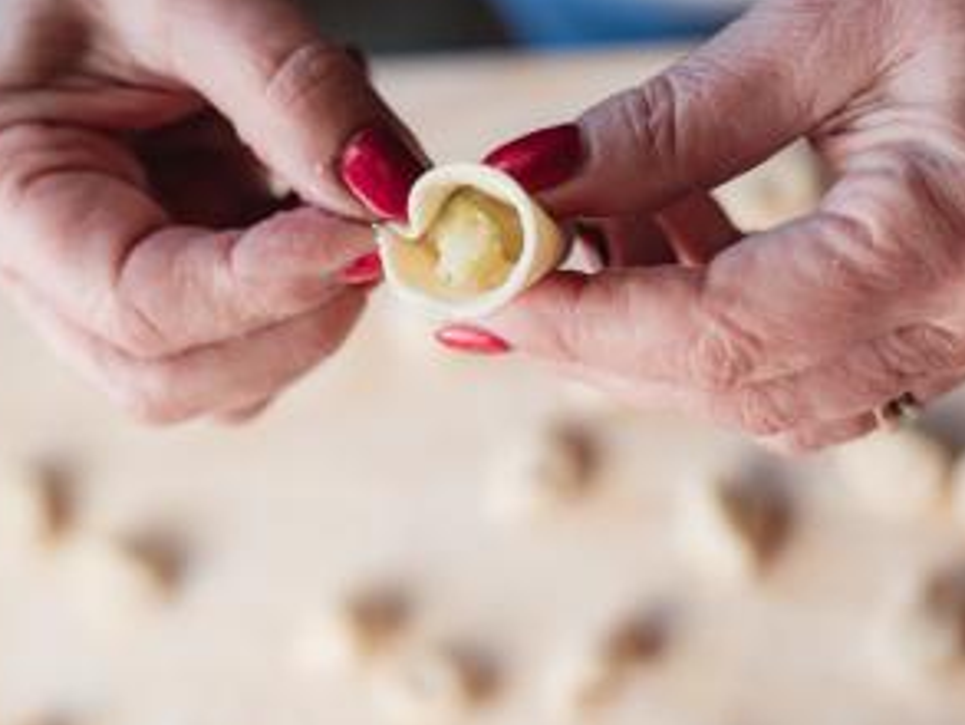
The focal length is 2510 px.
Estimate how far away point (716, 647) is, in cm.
55.5
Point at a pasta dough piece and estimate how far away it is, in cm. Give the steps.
Pixel: (469, 242)
Endpoints: (383, 261), (554, 225)
Apparent size = √((554 − 383)² + (261 − 225)²) = 175 px
True size ≈ 2.7 cm
Depth = focal length × true size / apparent size = 2510 × 2.7 / 175 = 38.7 cm
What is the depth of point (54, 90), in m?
0.454
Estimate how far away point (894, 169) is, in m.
0.384
